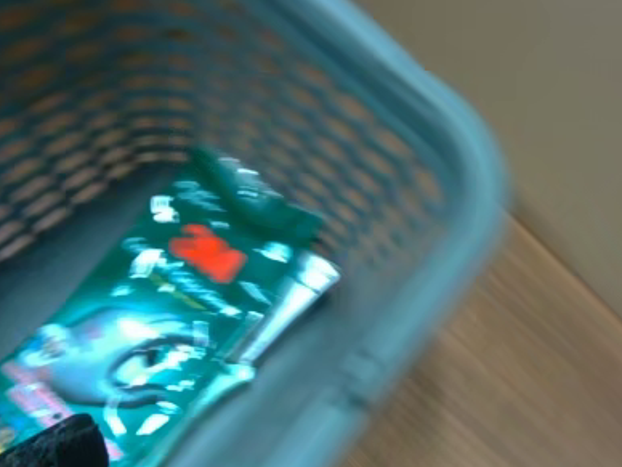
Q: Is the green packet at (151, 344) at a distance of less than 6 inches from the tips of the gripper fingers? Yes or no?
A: No
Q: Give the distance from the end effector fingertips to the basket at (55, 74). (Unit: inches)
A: 13.5
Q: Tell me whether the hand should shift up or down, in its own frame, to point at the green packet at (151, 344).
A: down
